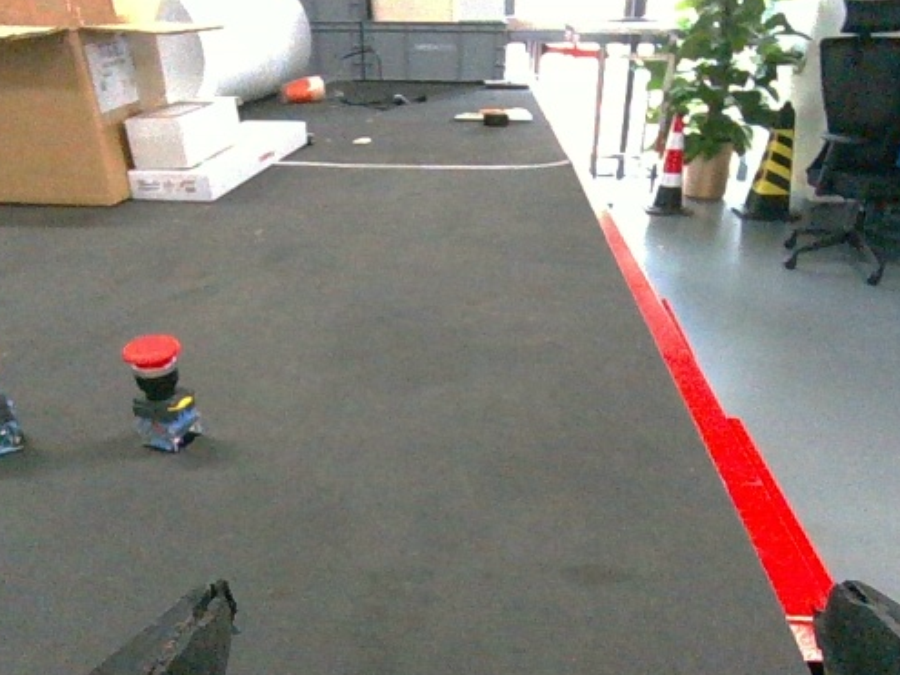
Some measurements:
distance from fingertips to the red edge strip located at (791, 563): 39.8 cm
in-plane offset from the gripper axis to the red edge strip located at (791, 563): right 19.1 cm / down 21.9 cm
